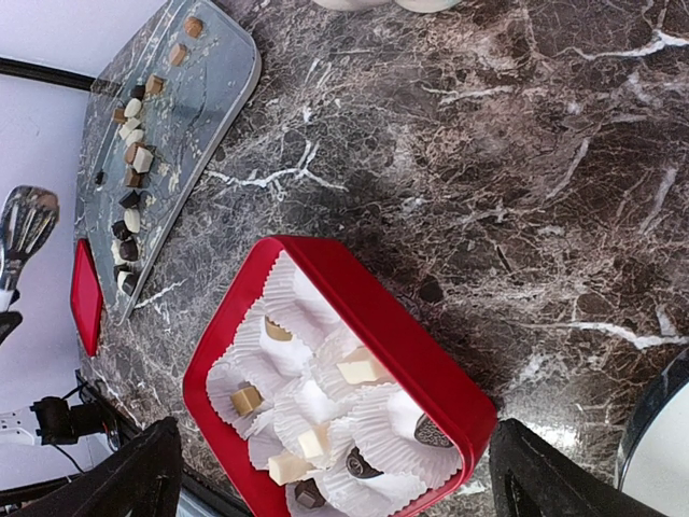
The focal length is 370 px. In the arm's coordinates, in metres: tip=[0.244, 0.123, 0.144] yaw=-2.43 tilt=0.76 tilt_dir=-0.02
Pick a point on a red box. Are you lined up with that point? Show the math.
Red box: at (424, 371)
Where the gripper would land if lowered vertically: (470, 352)
Error right in the picture ≈ -0.015 m
Error up in the picture ≈ -0.003 m
Picture right, in the arm's axes = (cos(yaw), sin(yaw)) = (cos(-2.43), sin(-2.43)) = (-0.757, -0.653)
Picture up, in the arm's axes = (-sin(yaw), cos(yaw)) = (0.653, -0.757)
Move = error right × picture right + error up × picture up = -0.015 × (-0.757, -0.653) + (-0.003) × (0.653, -0.757) = (0.009, 0.012) m
Target = tip + move = (0.244, 0.123) + (0.009, 0.012) = (0.253, 0.135) m
Distance to move = √(0.009² + 0.012²) = 0.015 m
Lined up (within 0.02 m)? 0.015 < 0.02, so yes
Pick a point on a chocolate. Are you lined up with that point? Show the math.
Chocolate: at (360, 469)
Where the gripper would land if lowered vertically: (470, 352)
Error right in the picture ≈ -0.066 m
Error up in the picture ≈ -0.087 m
Picture right, in the arm's axes = (cos(yaw), sin(yaw)) = (cos(-2.43), sin(-2.43)) = (-0.757, -0.653)
Picture up, in the arm's axes = (-sin(yaw), cos(yaw)) = (0.653, -0.757)
Move = error right × picture right + error up × picture up = -0.066 × (-0.757, -0.653) + (-0.087) × (0.653, -0.757) = (-0.007, 0.109) m
Target = tip + move = (0.244, 0.123) + (-0.007, 0.109) = (0.237, 0.232) m
Distance to move = √((-0.007)² + 0.109²) = 0.109 m
Lined up (within 0.02 m)? 0.109 ≥ 0.02, so no
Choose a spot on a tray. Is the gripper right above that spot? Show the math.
Tray: at (187, 119)
Where the gripper would land if lowered vertically: (470, 352)
Error right in the picture ≈ -0.298 m
Error up in the picture ≈ 0.224 m
Picture right, in the arm's axes = (cos(yaw), sin(yaw)) = (cos(-2.43), sin(-2.43)) = (-0.757, -0.653)
Picture up, in the arm's axes = (-sin(yaw), cos(yaw)) = (0.653, -0.757)
Move = error right × picture right + error up × picture up = -0.298 × (-0.757, -0.653) + 0.224 × (0.653, -0.757) = (0.372, 0.025) m
Target = tip + move = (0.244, 0.123) + (0.372, 0.025) = (0.616, 0.148) m
Distance to move = √(0.372² + 0.025²) = 0.373 m
Lined up (within 0.02 m)? 0.373 ≥ 0.02, so no
